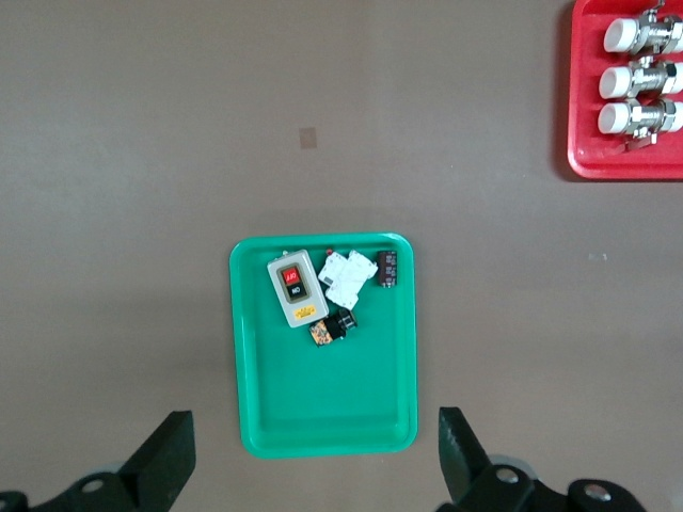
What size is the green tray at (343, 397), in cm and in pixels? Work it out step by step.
True span ~ 33.0 cm
Edges: (320, 235), (330, 454)
Apparent span = sqrt((330 - 320)**2 + (454 - 235)**2) = 219 px
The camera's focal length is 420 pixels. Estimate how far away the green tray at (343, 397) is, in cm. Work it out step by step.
Depth = focal length * true span / apparent span = 420 * 33.0 / 219 = 63.3 cm
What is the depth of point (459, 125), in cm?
60.5
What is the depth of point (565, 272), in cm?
63.3
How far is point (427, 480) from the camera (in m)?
0.661
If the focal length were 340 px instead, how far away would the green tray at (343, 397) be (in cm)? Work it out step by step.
Depth = focal length * true span / apparent span = 340 * 33.0 / 219 = 51.2 cm
